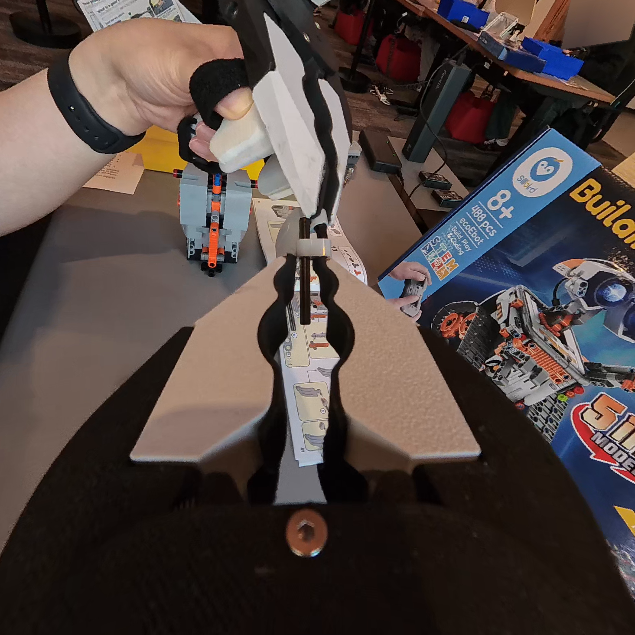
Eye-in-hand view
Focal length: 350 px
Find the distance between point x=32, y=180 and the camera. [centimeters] 25.2
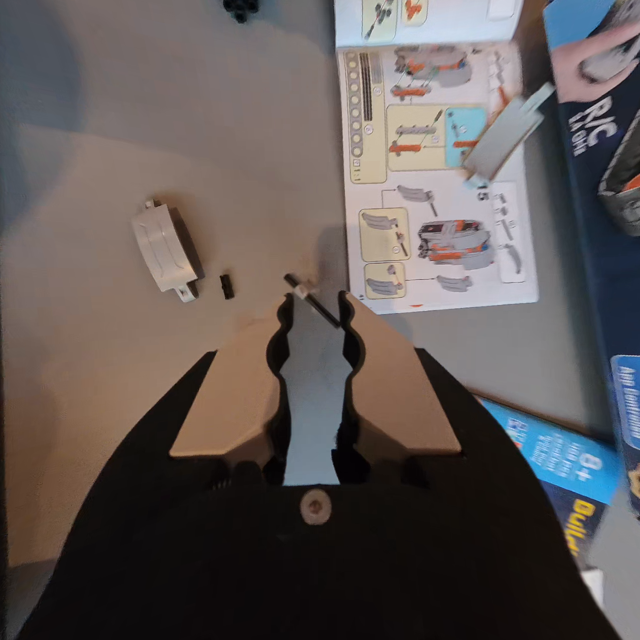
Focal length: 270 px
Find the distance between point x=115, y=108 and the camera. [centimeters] 18.2
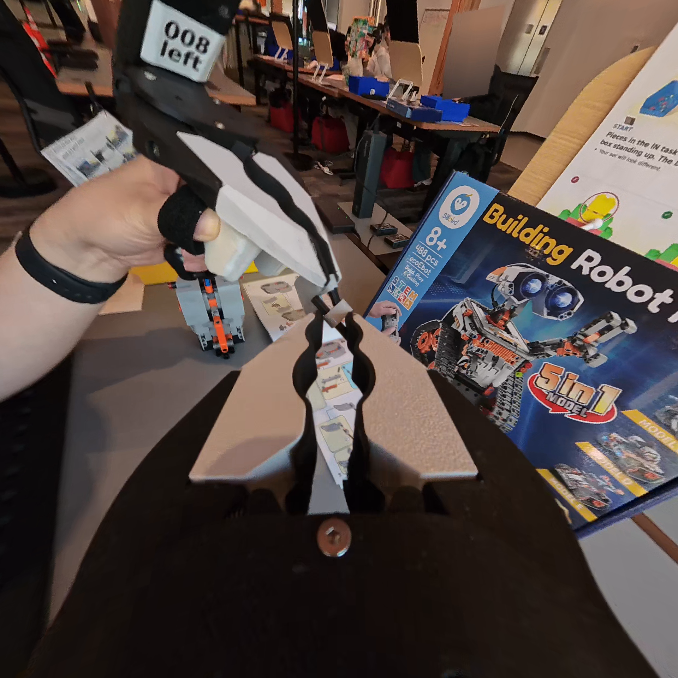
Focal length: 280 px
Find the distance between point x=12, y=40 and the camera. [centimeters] 117.2
